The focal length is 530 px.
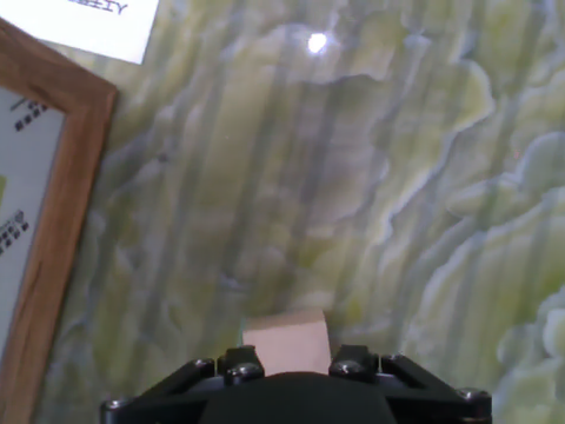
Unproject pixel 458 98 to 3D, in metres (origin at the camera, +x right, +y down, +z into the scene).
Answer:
(0.120, -0.077, 0.357)

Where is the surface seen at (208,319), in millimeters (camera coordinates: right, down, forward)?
(-48, 71, 353)

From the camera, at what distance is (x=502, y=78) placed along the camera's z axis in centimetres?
35.7

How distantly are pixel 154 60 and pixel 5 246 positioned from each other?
0.490ft

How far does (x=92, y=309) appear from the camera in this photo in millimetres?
355

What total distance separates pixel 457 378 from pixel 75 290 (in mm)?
257

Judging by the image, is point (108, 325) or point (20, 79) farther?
point (108, 325)

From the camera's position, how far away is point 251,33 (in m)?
0.360

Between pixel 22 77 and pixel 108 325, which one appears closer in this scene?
pixel 22 77

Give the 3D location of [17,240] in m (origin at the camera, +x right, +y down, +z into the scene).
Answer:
(-0.151, 0.016, 0.313)

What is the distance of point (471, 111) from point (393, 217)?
0.295 ft

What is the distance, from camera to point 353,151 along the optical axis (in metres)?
0.356

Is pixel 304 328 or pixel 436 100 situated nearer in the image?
pixel 304 328

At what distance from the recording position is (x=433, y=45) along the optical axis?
35.9 centimetres

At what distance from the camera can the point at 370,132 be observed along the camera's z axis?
1.170 ft

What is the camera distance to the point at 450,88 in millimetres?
357

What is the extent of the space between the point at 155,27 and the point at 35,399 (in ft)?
0.837

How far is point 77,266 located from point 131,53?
14.5 cm

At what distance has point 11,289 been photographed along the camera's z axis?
1.042 ft

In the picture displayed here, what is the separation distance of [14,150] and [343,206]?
0.646ft

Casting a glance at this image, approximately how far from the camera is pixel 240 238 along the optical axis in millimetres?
355
